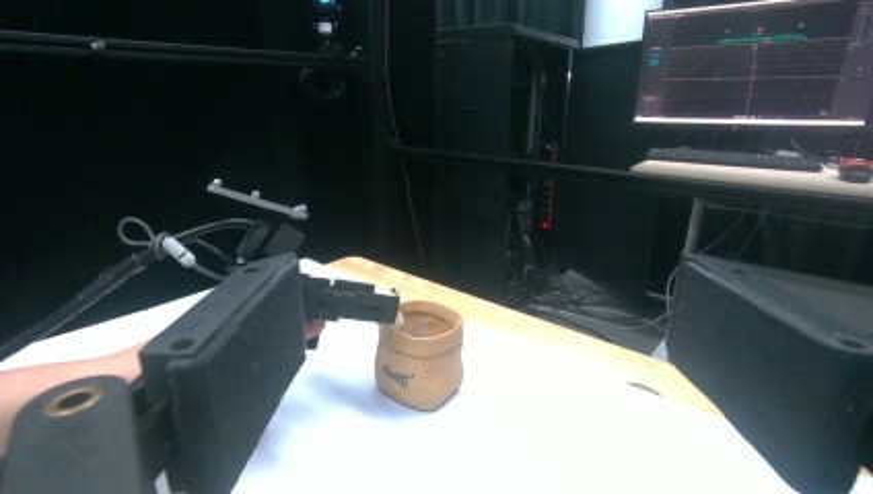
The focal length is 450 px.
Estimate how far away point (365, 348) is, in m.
0.501
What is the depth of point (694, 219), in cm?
150.7
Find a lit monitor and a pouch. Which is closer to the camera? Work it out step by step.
Lit monitor: pixel (756, 62), depth ≈ 130.4 cm
Pouch: pixel (418, 357), depth ≈ 38.4 cm
Depths: 38.4 < 130.4
Closer to the camera: pouch
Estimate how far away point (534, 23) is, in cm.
212.4
